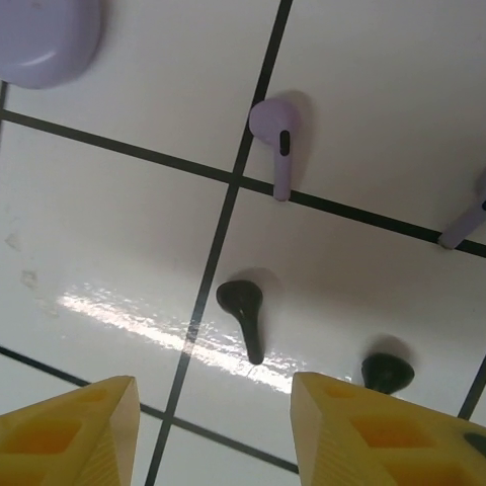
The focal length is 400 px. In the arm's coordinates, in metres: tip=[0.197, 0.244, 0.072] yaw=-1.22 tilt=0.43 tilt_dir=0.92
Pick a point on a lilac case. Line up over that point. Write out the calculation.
Lilac case: at (33, 36)
Going straight down, the gripper lands at: (246, 330)
Offset right in the image: about -0.069 m
Offset up in the image: about 0.102 m
Image right, in the arm's axes = (cos(yaw), sin(yaw)) = (cos(-1.22), sin(-1.22)) = (0.344, -0.939)
Image up, in the arm's axes = (-sin(yaw), cos(yaw)) = (0.939, 0.344)
Move = offset right * image right + offset up * image up = -0.069 * (0.344, -0.939) + 0.102 * (0.939, 0.344) = (0.072, 0.100) m
New position = tip + move = (0.197, 0.244) + (0.072, 0.100) = (0.269, 0.344) m
Length of the move = sqrt(0.072^2 + 0.100^2) = 0.123 m
Lined up to begin with (within 0.02 m)? 0.123 >= 0.02, so no
